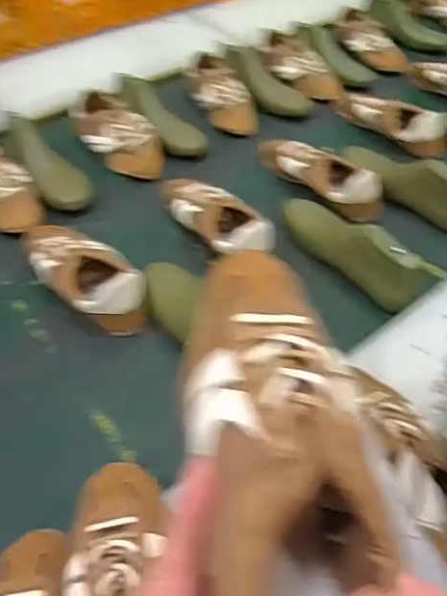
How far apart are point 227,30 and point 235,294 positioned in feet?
5.087

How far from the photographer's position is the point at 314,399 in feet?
0.992

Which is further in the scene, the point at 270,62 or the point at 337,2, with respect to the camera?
the point at 337,2

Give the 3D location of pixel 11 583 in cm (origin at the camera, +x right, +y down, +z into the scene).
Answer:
(-17.7, 23.8, 52.3)

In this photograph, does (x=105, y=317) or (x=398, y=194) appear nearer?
(x=105, y=317)

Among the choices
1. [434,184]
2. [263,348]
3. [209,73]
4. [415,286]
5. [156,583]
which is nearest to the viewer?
[156,583]

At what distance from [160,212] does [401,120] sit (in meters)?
0.506

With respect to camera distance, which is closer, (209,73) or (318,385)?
(318,385)

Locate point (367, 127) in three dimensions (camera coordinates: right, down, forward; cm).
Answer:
(29.2, -34.5, 112.9)

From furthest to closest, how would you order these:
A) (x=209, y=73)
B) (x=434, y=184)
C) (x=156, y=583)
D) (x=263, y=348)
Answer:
(x=209, y=73), (x=434, y=184), (x=263, y=348), (x=156, y=583)

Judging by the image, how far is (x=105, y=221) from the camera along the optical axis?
0.975 metres

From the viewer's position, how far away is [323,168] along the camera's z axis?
0.977 m

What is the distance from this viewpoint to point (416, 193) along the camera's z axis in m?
0.960

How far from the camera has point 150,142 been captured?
1.063 m

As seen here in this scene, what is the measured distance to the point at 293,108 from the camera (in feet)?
4.061

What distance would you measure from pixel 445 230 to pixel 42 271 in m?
0.664

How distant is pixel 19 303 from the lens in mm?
849

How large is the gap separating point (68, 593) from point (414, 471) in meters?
0.316

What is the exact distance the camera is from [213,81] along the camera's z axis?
120.4 centimetres

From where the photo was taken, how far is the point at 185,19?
168.6 centimetres

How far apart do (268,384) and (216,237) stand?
1.939ft

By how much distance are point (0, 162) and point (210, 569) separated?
90.1 centimetres

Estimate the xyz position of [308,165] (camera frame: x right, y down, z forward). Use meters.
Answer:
(0.149, -0.233, 0.990)
